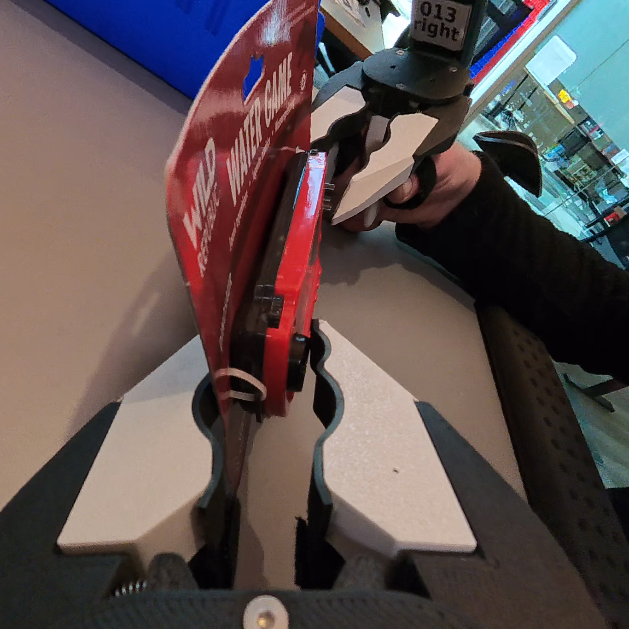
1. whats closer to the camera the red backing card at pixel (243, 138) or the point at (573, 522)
The red backing card at pixel (243, 138).
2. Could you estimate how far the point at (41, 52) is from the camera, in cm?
25.1 centimetres.
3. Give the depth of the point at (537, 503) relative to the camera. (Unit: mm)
297 millimetres.
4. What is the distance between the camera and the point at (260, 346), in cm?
11.1 centimetres.
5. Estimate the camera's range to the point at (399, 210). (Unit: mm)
356 millimetres.
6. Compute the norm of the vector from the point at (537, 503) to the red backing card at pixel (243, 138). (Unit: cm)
33.3 centimetres.
